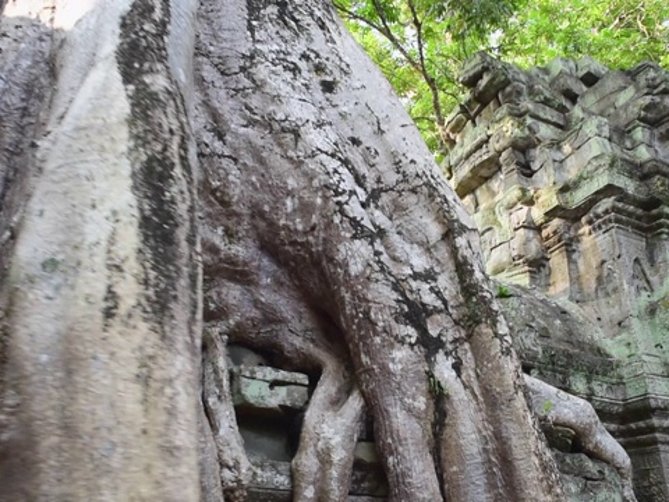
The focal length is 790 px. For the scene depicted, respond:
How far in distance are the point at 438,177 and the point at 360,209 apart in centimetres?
33

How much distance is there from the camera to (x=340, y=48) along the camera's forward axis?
8.26 feet

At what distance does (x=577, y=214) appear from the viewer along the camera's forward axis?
468cm

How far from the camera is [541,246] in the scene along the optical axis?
190 inches

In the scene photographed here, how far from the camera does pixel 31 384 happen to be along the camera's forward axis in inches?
46.5

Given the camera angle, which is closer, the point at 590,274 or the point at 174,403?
the point at 174,403

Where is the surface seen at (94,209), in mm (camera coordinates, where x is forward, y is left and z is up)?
(1384, 415, 71)

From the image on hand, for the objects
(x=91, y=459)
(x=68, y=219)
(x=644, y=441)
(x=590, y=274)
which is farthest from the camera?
(x=590, y=274)

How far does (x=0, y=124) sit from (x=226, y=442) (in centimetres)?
89

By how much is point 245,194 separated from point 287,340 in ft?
1.37

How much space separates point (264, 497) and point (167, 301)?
69cm

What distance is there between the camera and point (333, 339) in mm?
2149

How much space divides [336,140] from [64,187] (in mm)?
977

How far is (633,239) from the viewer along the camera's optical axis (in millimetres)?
4543

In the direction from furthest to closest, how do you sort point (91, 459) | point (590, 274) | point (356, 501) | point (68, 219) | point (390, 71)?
1. point (390, 71)
2. point (590, 274)
3. point (356, 501)
4. point (68, 219)
5. point (91, 459)

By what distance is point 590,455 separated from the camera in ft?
8.80

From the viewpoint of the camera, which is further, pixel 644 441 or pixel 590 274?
pixel 590 274

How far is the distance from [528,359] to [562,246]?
1.26 metres

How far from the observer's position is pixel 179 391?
1270mm

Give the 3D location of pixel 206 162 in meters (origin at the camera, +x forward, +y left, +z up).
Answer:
(2.18, 0.35, 0.24)

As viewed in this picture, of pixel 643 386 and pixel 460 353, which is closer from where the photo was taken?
pixel 460 353

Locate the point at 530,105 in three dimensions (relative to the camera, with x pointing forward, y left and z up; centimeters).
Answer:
(511, -127, 94)

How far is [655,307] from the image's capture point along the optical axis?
14.0 ft
